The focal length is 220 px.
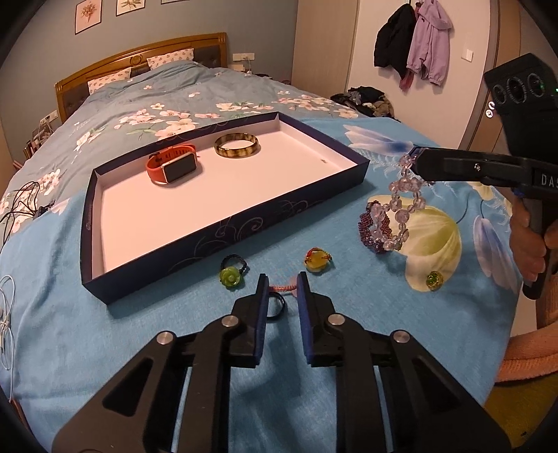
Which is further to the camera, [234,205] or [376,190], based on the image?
[376,190]

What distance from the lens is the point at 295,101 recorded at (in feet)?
2.62

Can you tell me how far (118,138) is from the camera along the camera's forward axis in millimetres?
392

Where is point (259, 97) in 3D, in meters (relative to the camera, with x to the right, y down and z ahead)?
(-0.096, -0.572, 0.838)

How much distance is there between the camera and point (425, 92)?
107.1 cm

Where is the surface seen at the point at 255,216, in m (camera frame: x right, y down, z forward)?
(-0.020, -0.006, 0.164)

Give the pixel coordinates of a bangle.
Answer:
[236, 145]

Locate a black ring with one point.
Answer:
(276, 304)

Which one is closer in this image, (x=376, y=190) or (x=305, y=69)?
(x=376, y=190)

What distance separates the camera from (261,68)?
6.440ft

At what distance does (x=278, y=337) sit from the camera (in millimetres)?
122

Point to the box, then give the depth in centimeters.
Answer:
(223,223), 14.7 centimeters

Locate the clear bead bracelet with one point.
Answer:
(401, 206)

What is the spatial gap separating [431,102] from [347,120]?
1.33m

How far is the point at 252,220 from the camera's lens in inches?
6.43

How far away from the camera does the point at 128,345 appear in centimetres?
10.0

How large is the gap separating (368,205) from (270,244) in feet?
0.38

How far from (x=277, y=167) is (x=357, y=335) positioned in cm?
21.7

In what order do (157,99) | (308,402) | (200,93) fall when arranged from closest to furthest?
1. (308,402)
2. (157,99)
3. (200,93)

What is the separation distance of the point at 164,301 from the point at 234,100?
0.90m

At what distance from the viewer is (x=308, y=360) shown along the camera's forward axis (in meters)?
0.07

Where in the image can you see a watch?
(172, 168)
